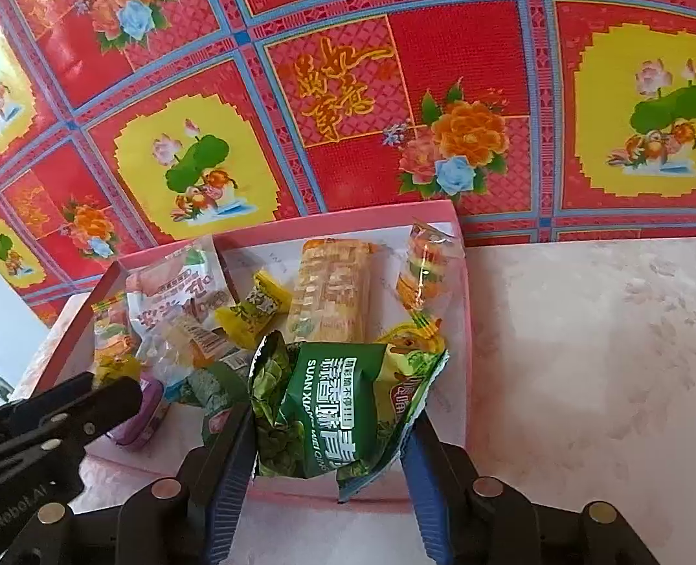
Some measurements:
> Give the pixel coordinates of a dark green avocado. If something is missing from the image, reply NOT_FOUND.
NOT_FOUND
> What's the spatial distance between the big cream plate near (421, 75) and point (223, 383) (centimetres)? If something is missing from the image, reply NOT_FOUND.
NOT_FOUND
